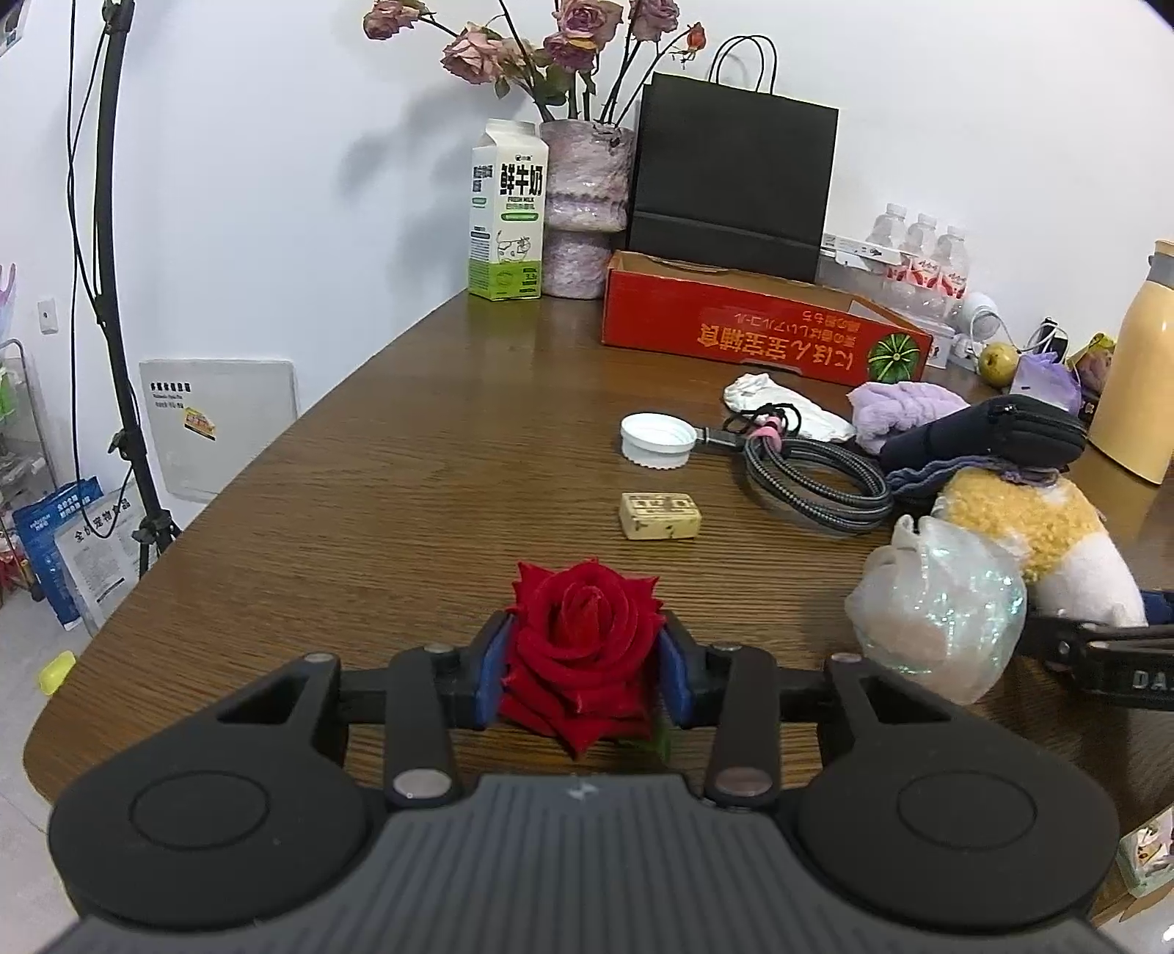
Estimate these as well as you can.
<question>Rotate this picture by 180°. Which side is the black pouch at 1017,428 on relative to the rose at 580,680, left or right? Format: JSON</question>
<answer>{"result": "left"}</answer>
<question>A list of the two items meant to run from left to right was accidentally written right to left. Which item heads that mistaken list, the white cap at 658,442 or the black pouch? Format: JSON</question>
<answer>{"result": "the black pouch"}</answer>
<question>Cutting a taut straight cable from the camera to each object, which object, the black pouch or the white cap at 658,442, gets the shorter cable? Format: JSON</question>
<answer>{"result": "the black pouch"}</answer>
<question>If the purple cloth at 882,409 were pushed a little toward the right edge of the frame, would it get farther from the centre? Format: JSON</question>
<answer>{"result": "yes"}</answer>
